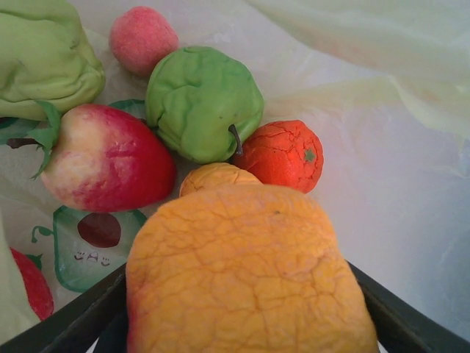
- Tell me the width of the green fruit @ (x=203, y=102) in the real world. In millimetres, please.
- 70 millimetres
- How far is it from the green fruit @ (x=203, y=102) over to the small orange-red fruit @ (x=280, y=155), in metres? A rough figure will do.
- 0.06 metres
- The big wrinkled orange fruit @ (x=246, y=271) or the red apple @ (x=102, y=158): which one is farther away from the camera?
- the red apple
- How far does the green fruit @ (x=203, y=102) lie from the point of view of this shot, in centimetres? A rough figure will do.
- 16 centimetres
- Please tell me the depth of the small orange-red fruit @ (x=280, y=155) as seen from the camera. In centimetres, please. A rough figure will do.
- 19 centimetres
